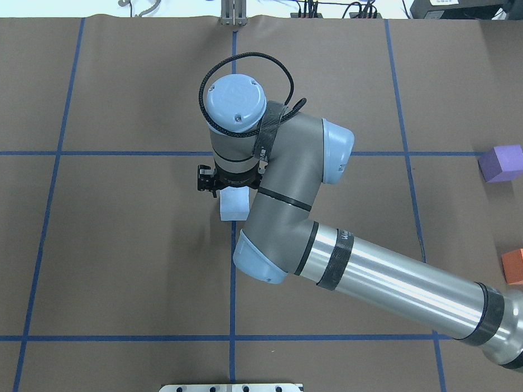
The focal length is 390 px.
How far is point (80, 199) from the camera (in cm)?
85.6
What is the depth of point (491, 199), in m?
0.862
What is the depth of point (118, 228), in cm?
83.0
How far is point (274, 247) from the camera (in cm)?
48.6
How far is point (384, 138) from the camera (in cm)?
92.2
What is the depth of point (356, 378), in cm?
73.4
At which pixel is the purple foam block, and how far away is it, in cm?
(501, 163), 83.2 cm
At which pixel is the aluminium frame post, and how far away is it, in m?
(233, 12), 0.992 m
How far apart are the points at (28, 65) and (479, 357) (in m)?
1.209
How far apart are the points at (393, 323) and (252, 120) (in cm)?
52.9
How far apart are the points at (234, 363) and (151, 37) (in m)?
0.817
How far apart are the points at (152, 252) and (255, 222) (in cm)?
39.2
